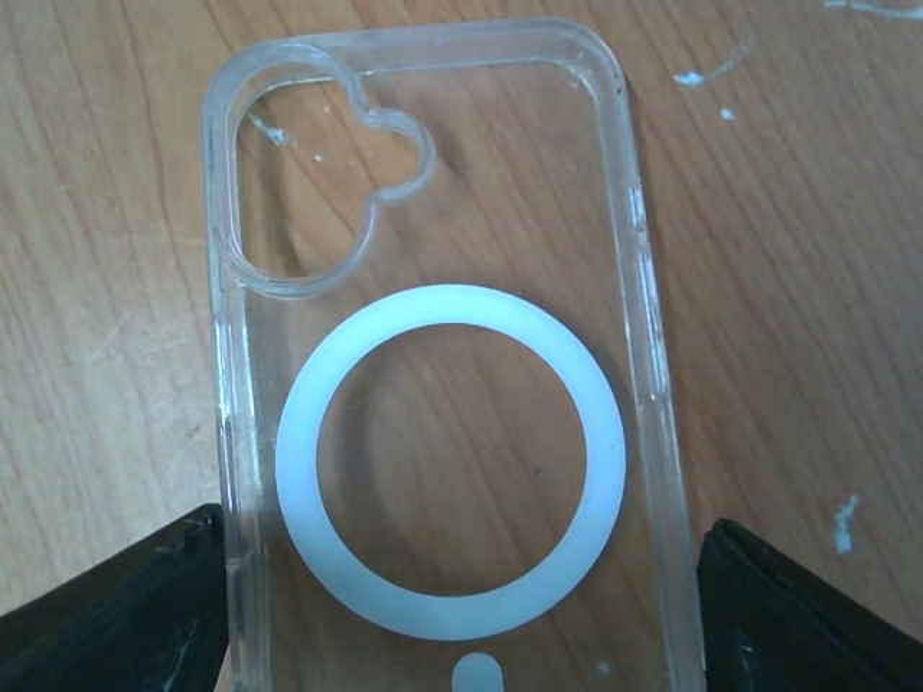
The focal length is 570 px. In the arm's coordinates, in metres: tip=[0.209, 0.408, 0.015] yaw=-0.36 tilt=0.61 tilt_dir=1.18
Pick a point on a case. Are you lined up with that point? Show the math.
Case: at (453, 454)
Where the gripper would land, going straight down: (469, 528)
Gap right in the picture ≈ -0.003 m
Gap up in the picture ≈ 0.014 m
Picture right, in the arm's axes = (cos(yaw), sin(yaw)) = (cos(-0.36), sin(-0.36)) = (0.936, -0.352)
Picture up, in the arm's axes = (-sin(yaw), cos(yaw)) = (0.352, 0.936)
Move = gap right × picture right + gap up × picture up = -0.003 × (0.936, -0.352) + 0.014 × (0.352, 0.936) = (0.002, 0.014) m
New position = tip + move = (0.209, 0.408) + (0.002, 0.014) = (0.211, 0.422) m
Length of the move = √(0.002² + 0.014²) = 0.014 m
Lined up (within 0.02 m)? 0.014 < 0.02, so yes
